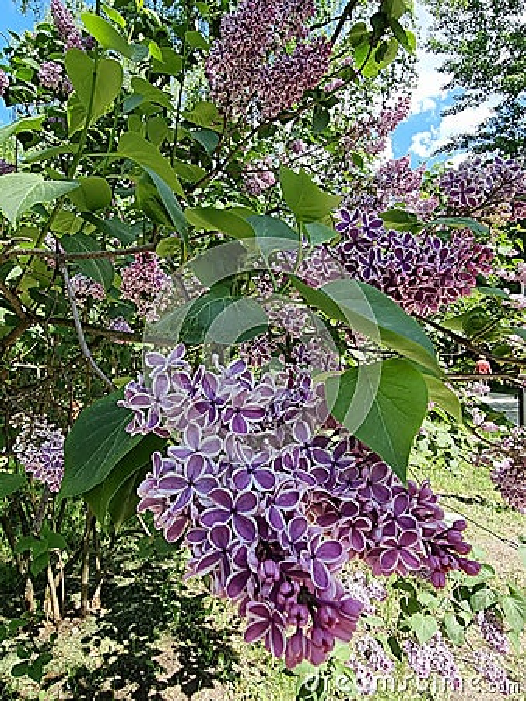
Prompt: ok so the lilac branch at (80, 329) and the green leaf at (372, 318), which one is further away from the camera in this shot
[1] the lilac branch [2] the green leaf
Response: 1

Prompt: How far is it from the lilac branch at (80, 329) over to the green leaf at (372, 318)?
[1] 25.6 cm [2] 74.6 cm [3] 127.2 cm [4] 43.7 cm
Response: 1

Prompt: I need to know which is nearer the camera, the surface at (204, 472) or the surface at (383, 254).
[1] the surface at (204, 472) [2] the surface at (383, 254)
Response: 1

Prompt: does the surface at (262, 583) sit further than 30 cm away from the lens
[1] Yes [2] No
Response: 1

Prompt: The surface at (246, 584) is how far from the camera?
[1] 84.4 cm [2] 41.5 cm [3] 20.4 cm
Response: 2

